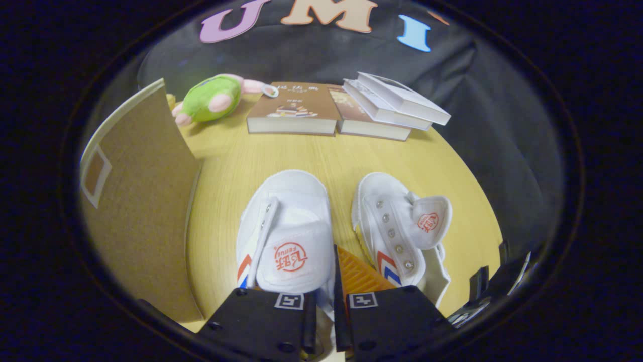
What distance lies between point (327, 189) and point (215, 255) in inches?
6.96

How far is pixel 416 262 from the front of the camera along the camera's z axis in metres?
0.102

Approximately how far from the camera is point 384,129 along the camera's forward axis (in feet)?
1.046

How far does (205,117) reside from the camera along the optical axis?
24.9 cm

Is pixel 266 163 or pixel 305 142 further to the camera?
pixel 305 142

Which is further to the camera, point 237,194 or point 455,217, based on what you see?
point 455,217

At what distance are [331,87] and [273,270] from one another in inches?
21.74

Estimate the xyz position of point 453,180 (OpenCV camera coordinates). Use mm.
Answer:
(302, -19, 302)

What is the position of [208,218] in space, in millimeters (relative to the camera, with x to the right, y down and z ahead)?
(-148, 46, 167)

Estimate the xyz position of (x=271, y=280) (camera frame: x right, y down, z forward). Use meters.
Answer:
(-0.031, 0.062, 0.078)

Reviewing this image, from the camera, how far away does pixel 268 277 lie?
8.0 centimetres

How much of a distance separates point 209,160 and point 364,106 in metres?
0.346

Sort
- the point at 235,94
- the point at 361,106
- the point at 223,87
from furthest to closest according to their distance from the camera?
the point at 361,106, the point at 235,94, the point at 223,87

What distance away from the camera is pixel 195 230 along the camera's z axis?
15.2cm

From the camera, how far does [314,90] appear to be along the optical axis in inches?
15.13

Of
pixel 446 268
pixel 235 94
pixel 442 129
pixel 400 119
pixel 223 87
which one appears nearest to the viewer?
pixel 446 268

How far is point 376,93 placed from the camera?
0.341 meters

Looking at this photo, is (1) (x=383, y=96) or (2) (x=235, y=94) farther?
(1) (x=383, y=96)

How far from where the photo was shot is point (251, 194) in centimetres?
20.1

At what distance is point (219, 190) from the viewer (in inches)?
7.66

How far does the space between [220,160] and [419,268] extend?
30.1cm

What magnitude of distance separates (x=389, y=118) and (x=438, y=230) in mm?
293

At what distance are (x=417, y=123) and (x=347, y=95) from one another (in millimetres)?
212
